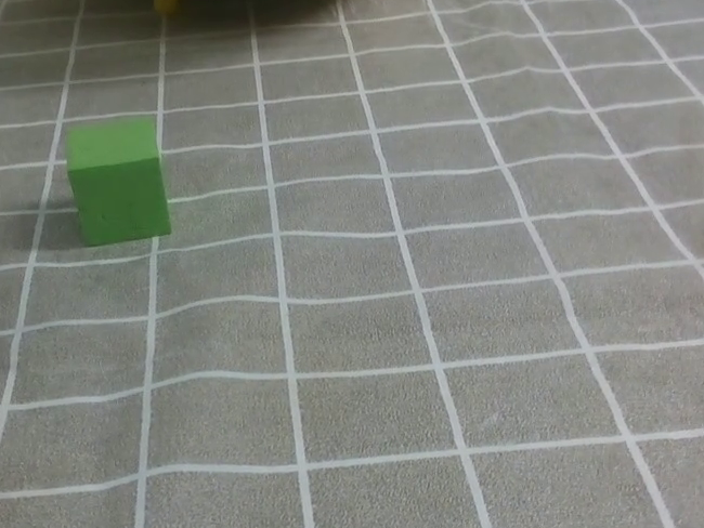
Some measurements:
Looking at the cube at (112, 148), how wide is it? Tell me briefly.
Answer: The cube at (112, 148) measures 3.5 cm across.
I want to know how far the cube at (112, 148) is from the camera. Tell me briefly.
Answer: The cube at (112, 148) has a depth from the camera of 38.5 cm.
